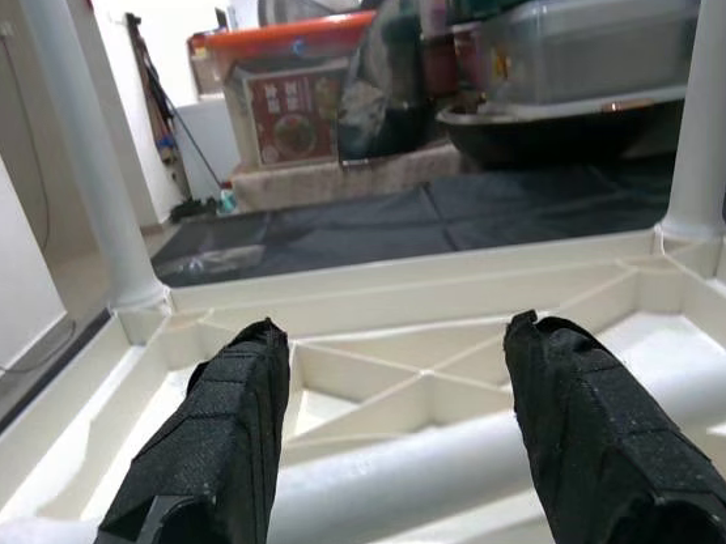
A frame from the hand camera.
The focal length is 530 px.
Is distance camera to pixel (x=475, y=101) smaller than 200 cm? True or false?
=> True.
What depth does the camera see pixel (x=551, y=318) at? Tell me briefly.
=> Looking through the camera, pixel (x=551, y=318) is about 9.6 cm away.
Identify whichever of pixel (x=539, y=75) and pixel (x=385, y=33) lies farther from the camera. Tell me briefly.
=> Seen from the camera, of pixel (x=539, y=75) and pixel (x=385, y=33) the further one is pixel (x=385, y=33).
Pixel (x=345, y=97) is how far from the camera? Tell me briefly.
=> From the lens, pixel (x=345, y=97) is about 107.5 cm away.
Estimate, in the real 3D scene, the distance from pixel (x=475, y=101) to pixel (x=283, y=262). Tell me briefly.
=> The distance from pixel (x=475, y=101) to pixel (x=283, y=262) is 62.2 cm.
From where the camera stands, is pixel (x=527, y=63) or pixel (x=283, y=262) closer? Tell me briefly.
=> Checking pixel (x=527, y=63) against pixel (x=283, y=262), the one with less depth is pixel (x=283, y=262).
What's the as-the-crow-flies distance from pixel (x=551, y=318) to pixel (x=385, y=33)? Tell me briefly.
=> The vector from pixel (x=551, y=318) to pixel (x=385, y=33) has a length of 106.1 cm.
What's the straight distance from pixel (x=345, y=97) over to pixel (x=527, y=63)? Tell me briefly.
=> The estimated distance from pixel (x=527, y=63) to pixel (x=345, y=97) is 41.0 cm.
